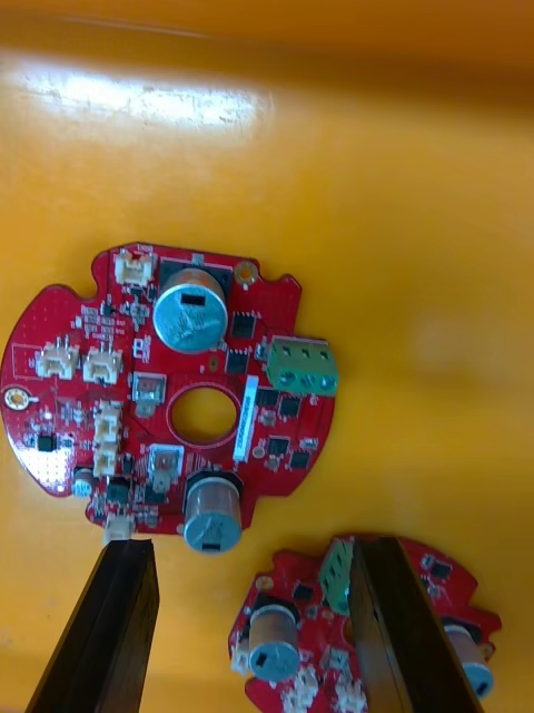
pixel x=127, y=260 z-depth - 9.8 cm
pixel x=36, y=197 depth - 11.0 cm
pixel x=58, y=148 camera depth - 10.5 cm
